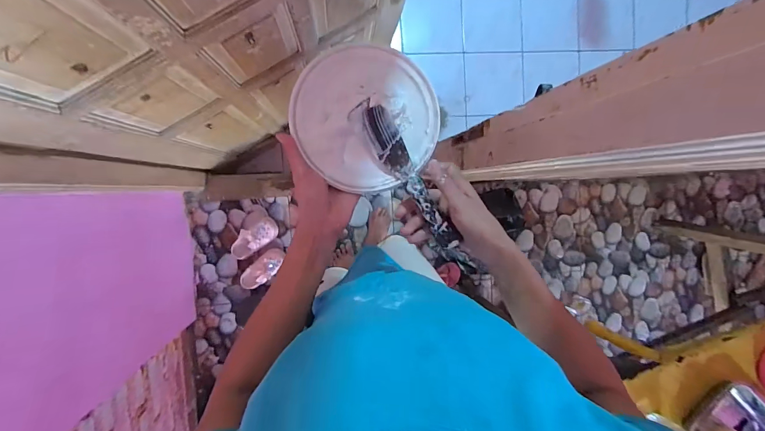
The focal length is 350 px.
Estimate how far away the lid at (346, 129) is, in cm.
42.2
